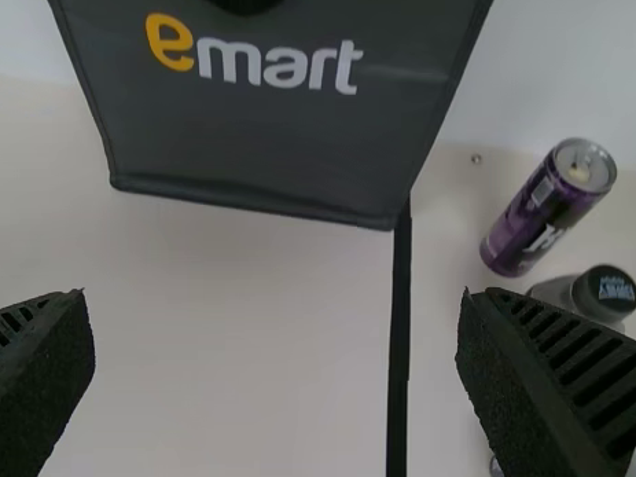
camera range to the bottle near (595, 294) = 36 cm.
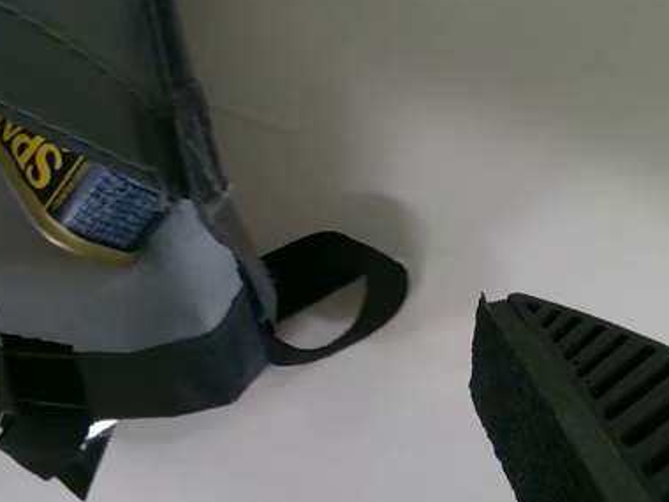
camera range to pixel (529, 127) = 23 cm.
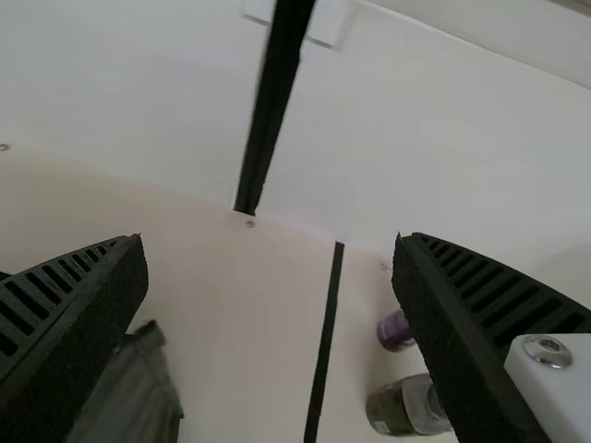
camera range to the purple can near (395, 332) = 55 cm.
